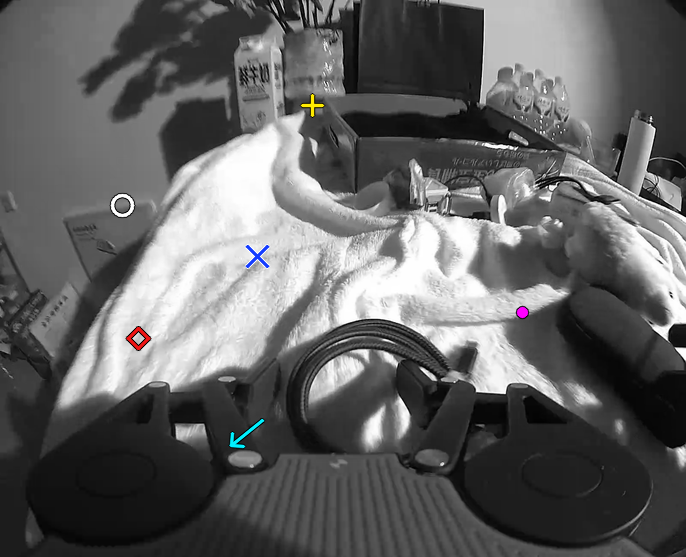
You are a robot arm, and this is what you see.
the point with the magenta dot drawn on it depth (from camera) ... 0.20 meters
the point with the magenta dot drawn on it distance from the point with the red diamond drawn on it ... 0.26 meters
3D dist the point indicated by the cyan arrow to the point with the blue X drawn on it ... 0.20 meters
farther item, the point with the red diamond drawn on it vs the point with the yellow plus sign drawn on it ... The point with the yellow plus sign drawn on it
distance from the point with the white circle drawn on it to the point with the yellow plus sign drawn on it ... 0.65 meters
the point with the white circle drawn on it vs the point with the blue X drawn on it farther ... The point with the white circle drawn on it
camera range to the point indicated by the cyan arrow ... 0.06 meters
